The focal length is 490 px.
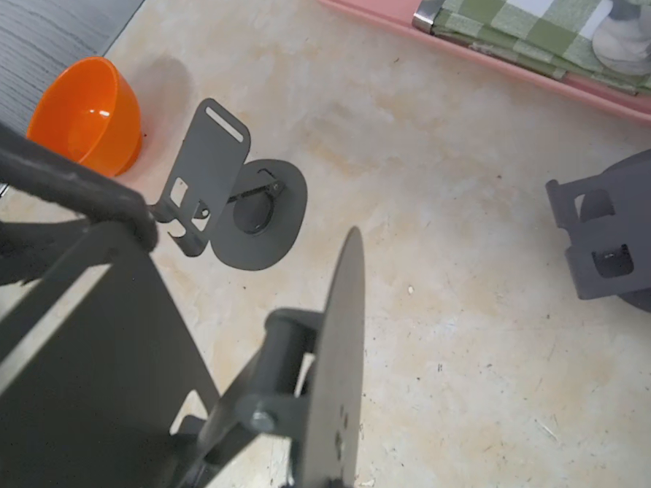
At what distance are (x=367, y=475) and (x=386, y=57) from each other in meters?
0.26

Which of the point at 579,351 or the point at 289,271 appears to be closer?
the point at 579,351

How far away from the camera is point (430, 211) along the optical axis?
30.5 cm

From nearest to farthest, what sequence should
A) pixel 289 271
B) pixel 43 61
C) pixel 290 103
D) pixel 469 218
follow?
pixel 469 218 < pixel 289 271 < pixel 290 103 < pixel 43 61

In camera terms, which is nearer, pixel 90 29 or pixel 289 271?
pixel 289 271

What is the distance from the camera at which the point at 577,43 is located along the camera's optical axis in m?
0.28

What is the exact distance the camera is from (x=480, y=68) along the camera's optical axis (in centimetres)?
31.9

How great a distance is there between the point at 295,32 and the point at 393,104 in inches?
4.74

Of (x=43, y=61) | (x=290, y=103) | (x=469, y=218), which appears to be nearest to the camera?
(x=469, y=218)

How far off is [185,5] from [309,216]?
0.28m

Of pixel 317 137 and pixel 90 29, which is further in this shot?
pixel 90 29

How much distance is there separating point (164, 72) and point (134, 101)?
6.2cm

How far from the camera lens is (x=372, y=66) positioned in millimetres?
357

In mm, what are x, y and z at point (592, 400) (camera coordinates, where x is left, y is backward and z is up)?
(-129, -243, -70)

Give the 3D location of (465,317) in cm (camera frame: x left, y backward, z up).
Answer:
(-7.8, -27.9, -3.8)

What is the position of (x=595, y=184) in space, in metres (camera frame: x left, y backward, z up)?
(-0.138, -0.254, 0.029)

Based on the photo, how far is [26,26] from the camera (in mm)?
533

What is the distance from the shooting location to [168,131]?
432 mm

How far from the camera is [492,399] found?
262 millimetres

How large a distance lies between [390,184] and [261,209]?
0.314 feet

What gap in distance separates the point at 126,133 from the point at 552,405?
35.8 cm

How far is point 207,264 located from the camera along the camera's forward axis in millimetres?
371

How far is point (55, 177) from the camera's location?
0.12m
